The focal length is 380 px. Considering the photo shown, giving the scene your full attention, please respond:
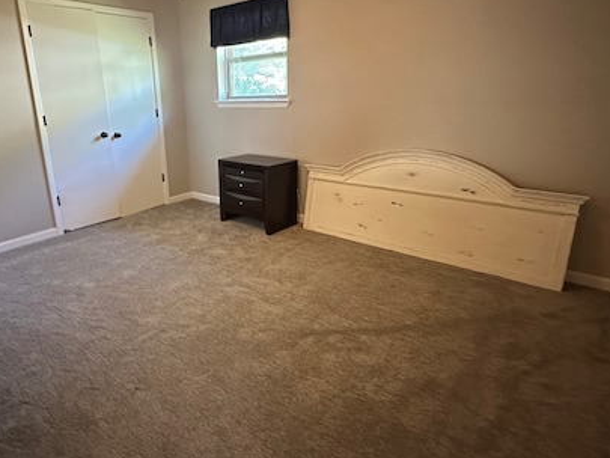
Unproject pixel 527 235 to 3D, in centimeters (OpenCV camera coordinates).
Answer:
(140, 2, 283)

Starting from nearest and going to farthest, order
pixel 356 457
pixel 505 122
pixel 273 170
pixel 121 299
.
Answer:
1. pixel 356 457
2. pixel 121 299
3. pixel 505 122
4. pixel 273 170

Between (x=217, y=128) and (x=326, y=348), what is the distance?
2981 mm

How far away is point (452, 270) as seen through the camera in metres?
3.04

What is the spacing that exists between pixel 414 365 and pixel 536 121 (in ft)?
5.95

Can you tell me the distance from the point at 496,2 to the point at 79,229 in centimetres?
393

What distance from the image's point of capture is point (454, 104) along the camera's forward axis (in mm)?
2970

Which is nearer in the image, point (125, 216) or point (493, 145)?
point (493, 145)

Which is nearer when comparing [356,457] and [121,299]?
[356,457]

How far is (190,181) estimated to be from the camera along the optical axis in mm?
4705

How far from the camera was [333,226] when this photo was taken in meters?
3.58

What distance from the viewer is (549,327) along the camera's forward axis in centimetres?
242

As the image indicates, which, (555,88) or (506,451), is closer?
(506,451)

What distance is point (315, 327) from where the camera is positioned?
227 cm

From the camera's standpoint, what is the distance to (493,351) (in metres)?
2.18

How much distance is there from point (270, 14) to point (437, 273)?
265 centimetres

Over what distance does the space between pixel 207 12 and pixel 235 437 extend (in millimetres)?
3968

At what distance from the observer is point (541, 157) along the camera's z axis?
2812mm

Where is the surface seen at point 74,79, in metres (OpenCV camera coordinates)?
(-2.20, -1.43, 3.23)

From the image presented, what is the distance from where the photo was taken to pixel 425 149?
314 cm

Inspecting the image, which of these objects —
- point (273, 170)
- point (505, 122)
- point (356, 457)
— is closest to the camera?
point (356, 457)

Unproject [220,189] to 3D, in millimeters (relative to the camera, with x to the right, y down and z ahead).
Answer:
(-883, -414, 3792)

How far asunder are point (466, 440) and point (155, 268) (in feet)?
7.06
